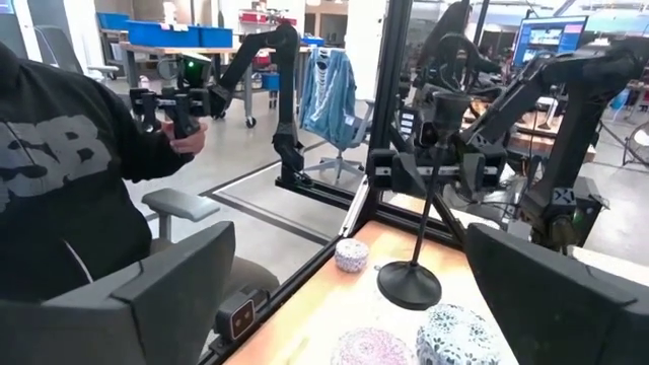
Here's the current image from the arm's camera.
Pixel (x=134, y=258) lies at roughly 74.2 cm from the camera.
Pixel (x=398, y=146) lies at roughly 71.2 cm from the camera.
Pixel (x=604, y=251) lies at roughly 226.3 cm from the camera.
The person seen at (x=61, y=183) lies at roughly 54.8 cm from the camera.
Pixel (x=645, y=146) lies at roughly 408.8 cm from the camera.
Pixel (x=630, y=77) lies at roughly 47.1 cm from the camera.
